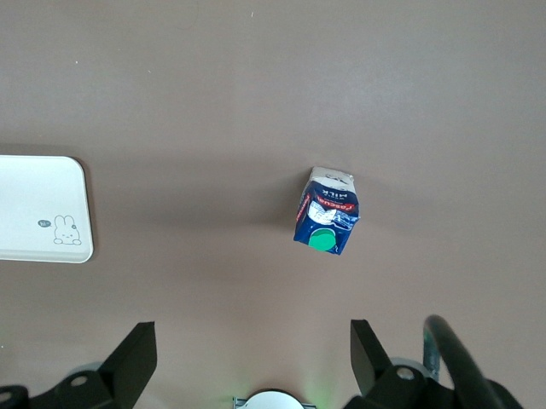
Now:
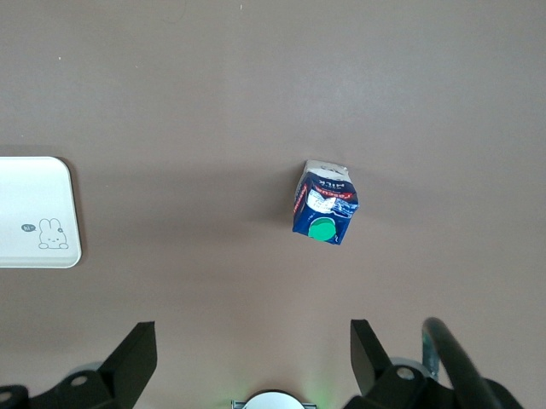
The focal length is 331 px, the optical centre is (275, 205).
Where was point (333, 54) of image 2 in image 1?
[343, 62]
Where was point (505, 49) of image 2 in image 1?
[518, 60]
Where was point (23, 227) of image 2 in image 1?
[39, 222]
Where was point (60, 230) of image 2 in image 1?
[73, 227]
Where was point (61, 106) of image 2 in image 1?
[77, 108]
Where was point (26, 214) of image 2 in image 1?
[43, 210]
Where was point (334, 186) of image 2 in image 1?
[337, 196]
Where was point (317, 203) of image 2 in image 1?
[318, 214]
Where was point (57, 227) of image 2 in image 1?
[71, 223]
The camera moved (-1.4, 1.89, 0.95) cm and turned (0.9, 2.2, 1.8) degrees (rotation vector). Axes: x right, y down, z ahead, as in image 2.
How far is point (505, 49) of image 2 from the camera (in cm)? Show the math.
In image 1: (518, 60)
Lens distortion: small
Corrected for the turn = (518, 60) rotated by (-0.9, -2.2, -1.8) degrees = (493, 63)
Parallax in y = 63 - 49 = 14 px
Pixels from centre = 63 - 205 = -142 px
Depth = (focal length · move down - pixels from centre · move ahead) / parallax = (331 · 1.89 - (-142) · 0.95) / 14 = (625.59 - (-134.9)) / 14 = 760.49 / 14 = 54.3 cm
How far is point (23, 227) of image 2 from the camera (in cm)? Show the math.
In image 1: (39, 222)
Lens distortion: small
Corrected for the turn = (39, 222) rotated by (-0.9, -2.2, -1.8) degrees = (20, 236)
Parallax in y = 236 - 227 = 9 px, too small to triangulate
Estimated depth ≈ 63.7 cm
